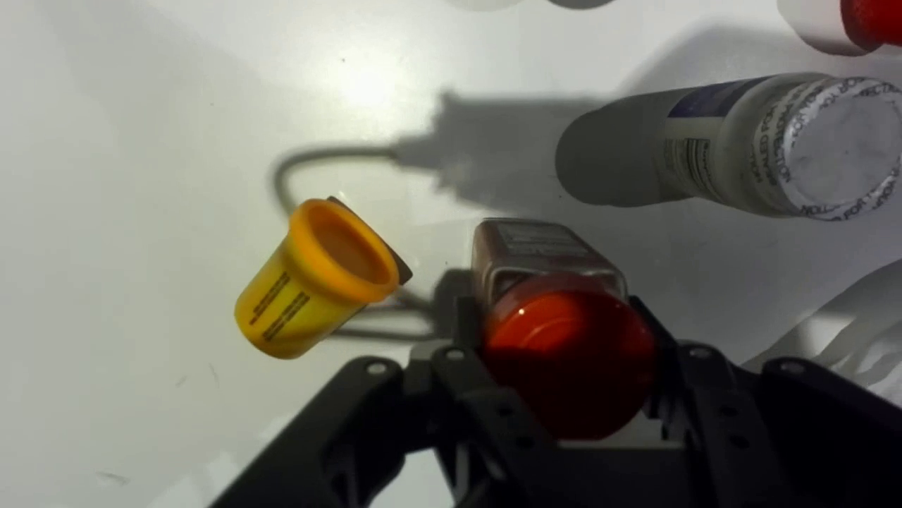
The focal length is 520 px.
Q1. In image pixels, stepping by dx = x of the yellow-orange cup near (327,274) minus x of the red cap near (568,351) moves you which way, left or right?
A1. Left.

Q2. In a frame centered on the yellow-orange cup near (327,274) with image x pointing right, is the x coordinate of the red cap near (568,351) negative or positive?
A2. Positive.

